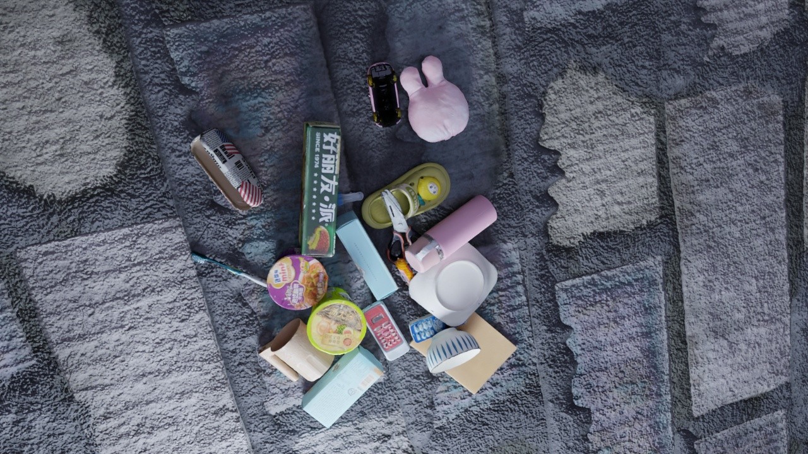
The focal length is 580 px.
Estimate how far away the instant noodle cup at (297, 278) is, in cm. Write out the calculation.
Edges: (266, 282), (328, 282)
Actual span ≈ 12.0 cm
Span in the image = 328 − 266 = 62 px
Distance = focal length × actual span ÷ span in the image = 580 × 12.0 ÷ 62 = 112.3 cm
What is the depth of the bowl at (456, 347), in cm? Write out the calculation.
Edges: (426, 363), (475, 339)
Actual span ≈ 11.5 cm
Span in the image = √((475 − 426)² + (363 − 339)²) = 55 px
Distance = focal length × actual span ÷ span in the image = 580 × 11.5 ÷ 55 = 121.3 cm
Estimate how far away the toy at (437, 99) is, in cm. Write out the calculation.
Edges: (409, 66), (448, 139)
Actual span ≈ 15.8 cm
Span in the image = √((448 − 409)² + (139 − 66)²) = 83 px
Distance = focal length × actual span ÷ span in the image = 580 × 15.8 ÷ 83 = 110.4 cm
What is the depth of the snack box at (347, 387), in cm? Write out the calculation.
Edges: (373, 355), (312, 416)
Actual span ≈ 18.3 cm
Span in the image = √((373 − 312)² + (416 − 355)²) = 86 px
Distance = focal length × actual span ÷ span in the image = 580 × 18.3 ÷ 86 = 123.4 cm
